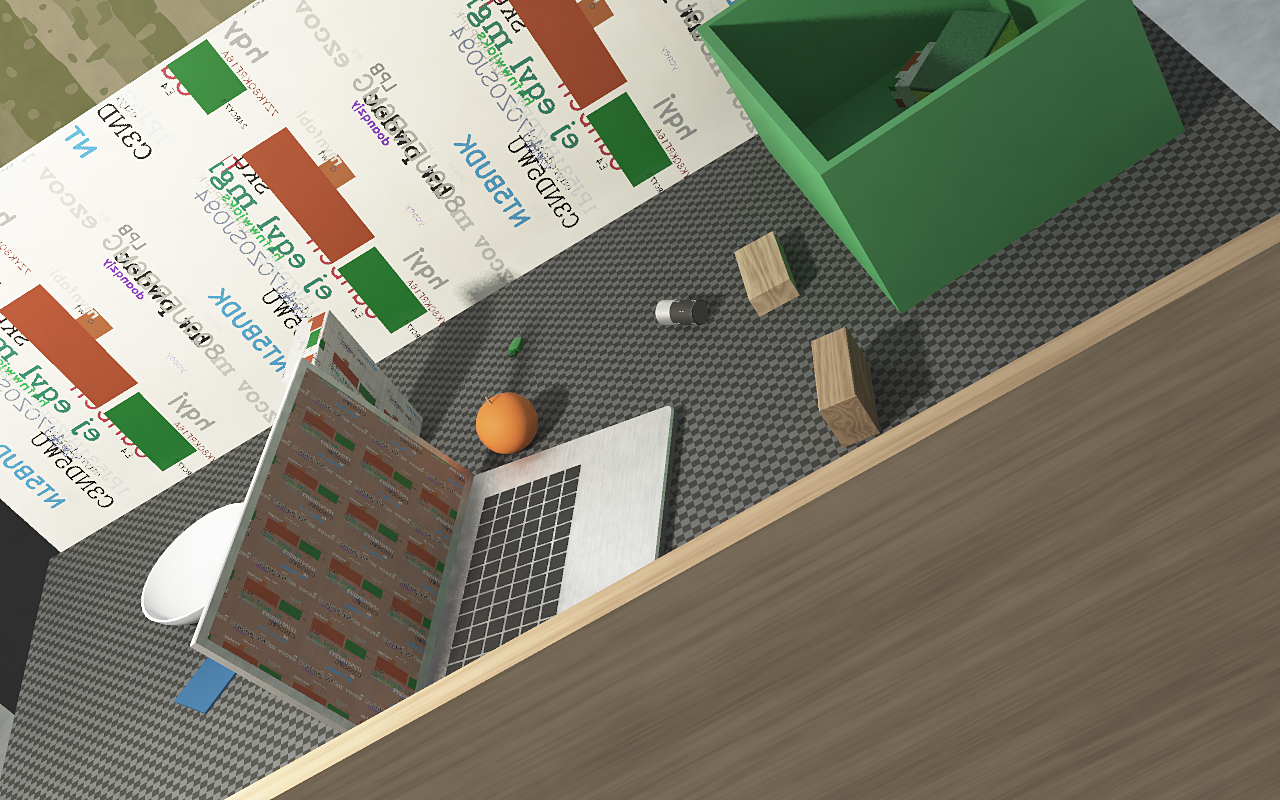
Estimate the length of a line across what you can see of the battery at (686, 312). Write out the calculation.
True size ≈ 5.5 cm
Opposite edges: (656, 312), (708, 312)
Apparent size = 708 − 656 = 52 px
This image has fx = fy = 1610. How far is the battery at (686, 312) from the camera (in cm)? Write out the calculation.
Depth = focal length × true size ÷ apparent size = 1610 × 5.5 ÷ 52 = 170.3 cm
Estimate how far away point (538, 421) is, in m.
1.659
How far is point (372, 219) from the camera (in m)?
1.876
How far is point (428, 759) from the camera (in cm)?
92.3
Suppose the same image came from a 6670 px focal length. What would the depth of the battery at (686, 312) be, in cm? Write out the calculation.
Depth = focal length × true size ÷ apparent size = 6670 × 5.5 ÷ 52 = 705.5 cm
